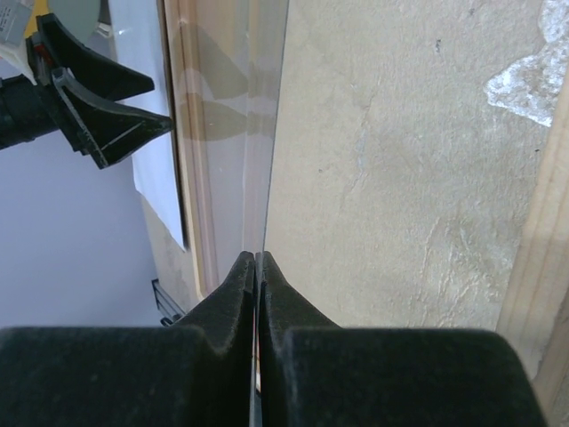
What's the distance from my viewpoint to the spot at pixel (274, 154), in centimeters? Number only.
26.1
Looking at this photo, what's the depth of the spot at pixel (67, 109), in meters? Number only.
0.338
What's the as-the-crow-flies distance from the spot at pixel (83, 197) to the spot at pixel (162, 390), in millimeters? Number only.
821
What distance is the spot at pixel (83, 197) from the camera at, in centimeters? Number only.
74.9
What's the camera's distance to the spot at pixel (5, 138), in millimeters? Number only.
340
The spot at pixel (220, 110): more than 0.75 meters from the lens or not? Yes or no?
no
